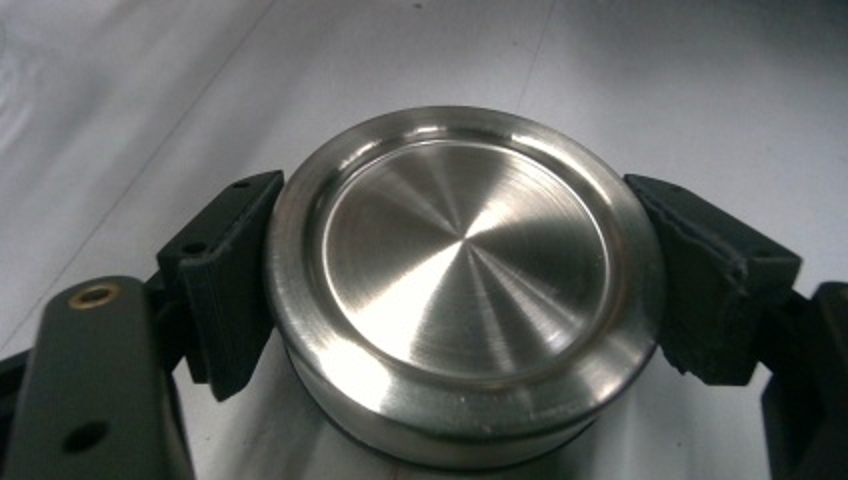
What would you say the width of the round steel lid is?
69 millimetres

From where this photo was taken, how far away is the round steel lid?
76 millimetres

